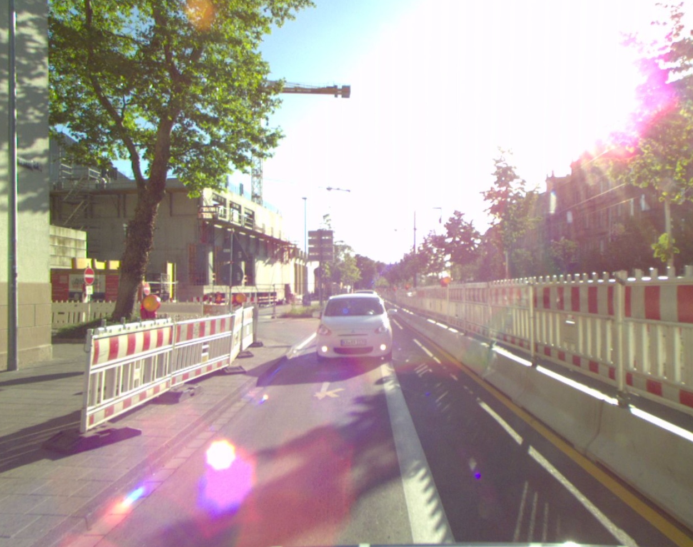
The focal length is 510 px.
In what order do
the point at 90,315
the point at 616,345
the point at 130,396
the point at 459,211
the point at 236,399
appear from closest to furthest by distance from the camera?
the point at 616,345 < the point at 130,396 < the point at 236,399 < the point at 90,315 < the point at 459,211

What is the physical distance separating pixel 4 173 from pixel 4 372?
3.45m

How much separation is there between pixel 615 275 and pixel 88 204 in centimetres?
5650

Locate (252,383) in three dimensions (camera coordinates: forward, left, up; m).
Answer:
(8.81, 1.62, -1.93)

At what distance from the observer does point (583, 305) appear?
4.69m

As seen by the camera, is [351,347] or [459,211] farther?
[459,211]

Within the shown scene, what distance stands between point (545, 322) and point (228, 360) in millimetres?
5565

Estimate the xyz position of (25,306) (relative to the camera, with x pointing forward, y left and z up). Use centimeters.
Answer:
(965, 596, -63)

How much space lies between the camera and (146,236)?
15.8 metres

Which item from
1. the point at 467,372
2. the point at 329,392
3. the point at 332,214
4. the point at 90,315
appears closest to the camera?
the point at 329,392

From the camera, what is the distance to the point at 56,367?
33.7 ft

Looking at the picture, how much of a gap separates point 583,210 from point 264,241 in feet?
142

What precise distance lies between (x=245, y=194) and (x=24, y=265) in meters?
44.4

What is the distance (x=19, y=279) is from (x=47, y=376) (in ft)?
6.19

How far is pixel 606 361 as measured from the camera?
4.27 metres

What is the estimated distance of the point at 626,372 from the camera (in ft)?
12.8

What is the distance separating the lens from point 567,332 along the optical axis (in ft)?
17.2

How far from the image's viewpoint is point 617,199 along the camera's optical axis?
195 feet

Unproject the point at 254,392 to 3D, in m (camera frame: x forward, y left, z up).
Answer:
(8.33, 1.50, -1.97)

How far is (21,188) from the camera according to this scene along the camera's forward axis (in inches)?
381

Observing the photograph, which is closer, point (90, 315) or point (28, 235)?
point (28, 235)

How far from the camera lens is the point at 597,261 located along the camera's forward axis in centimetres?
5448

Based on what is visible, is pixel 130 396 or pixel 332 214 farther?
pixel 332 214
